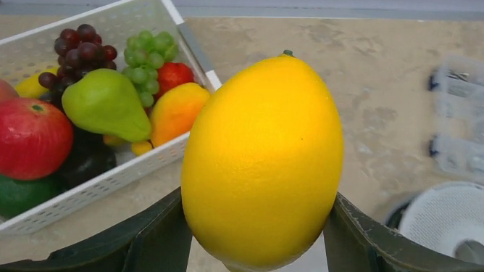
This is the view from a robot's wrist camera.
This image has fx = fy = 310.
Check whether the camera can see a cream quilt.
no
Give a pixel on a red apple, and its distance along the optical axis in meters.
x=22, y=137, 0.28 m
